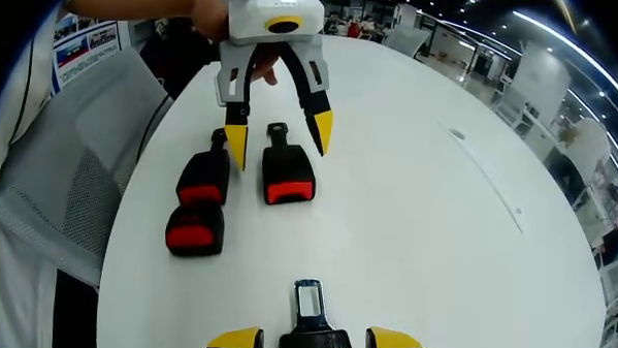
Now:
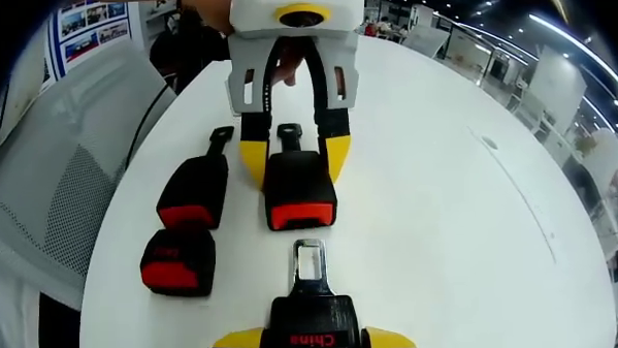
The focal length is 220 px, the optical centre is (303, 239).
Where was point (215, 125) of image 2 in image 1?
[214, 126]
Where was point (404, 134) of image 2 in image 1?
[377, 129]
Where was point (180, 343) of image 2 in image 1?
[195, 296]
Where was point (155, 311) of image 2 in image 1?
[175, 275]
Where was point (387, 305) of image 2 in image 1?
[361, 258]
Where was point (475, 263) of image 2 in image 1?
[439, 230]
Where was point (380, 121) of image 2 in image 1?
[355, 118]
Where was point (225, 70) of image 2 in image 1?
[215, 71]
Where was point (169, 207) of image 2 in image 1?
[186, 187]
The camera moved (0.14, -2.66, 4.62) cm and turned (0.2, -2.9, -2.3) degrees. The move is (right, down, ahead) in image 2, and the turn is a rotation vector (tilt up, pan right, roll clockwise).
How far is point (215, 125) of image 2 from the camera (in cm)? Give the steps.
Same point in image 1: (214, 126)
Lens distortion: too large to triangulate
Estimated depth ≈ 26.4 cm
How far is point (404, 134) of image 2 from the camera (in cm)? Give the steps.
Same point in image 1: (377, 129)
Lens distortion: too large to triangulate
Estimated depth ≈ 25.2 cm
